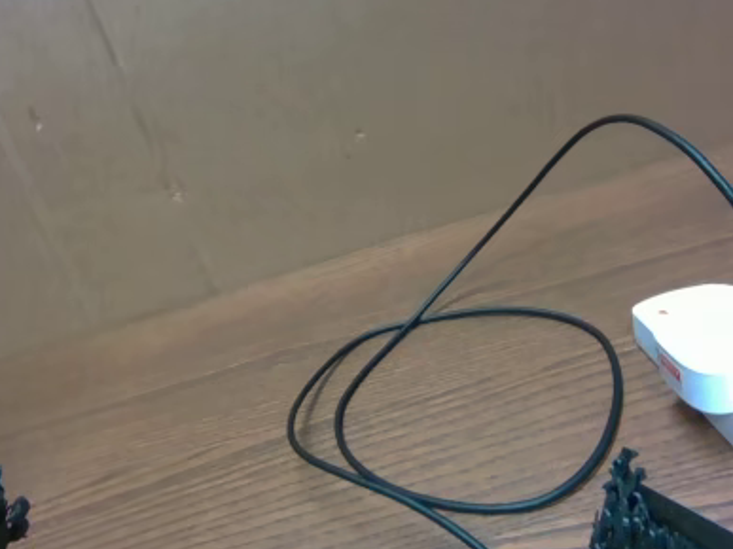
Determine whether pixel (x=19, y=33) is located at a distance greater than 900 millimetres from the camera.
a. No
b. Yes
a
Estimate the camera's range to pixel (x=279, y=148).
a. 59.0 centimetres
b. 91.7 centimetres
a
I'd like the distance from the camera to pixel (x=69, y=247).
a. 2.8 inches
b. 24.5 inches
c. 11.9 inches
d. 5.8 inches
b
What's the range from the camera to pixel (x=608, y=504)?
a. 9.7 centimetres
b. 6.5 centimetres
a
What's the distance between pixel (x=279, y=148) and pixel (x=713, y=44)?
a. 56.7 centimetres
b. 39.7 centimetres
b
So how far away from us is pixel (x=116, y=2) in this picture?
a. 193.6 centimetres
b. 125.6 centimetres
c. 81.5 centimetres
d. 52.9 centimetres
d
